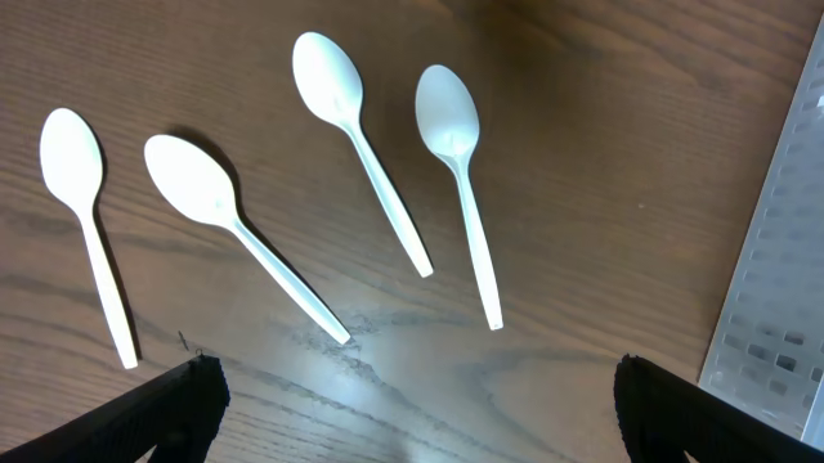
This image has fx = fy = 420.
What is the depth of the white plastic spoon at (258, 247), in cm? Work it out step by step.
True size ≈ 17.5 cm
Endpoints: (150, 139), (348, 337)
Size in pixels = √((348 − 150)² + (337 − 139)²) = 280 px
Distance = focal length × true size ÷ size in pixels = 420 × 17.5 ÷ 280 = 26.2 cm
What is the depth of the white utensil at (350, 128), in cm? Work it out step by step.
True size ≈ 16.9 cm
Endpoints: (303, 33), (425, 276)
Size in pixels = √((425 − 303)² + (276 − 33)²) = 272 px
Distance = focal length × true size ÷ size in pixels = 420 × 16.9 ÷ 272 = 26.1 cm
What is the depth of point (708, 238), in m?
0.264
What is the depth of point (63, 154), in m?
0.259
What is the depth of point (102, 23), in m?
0.258
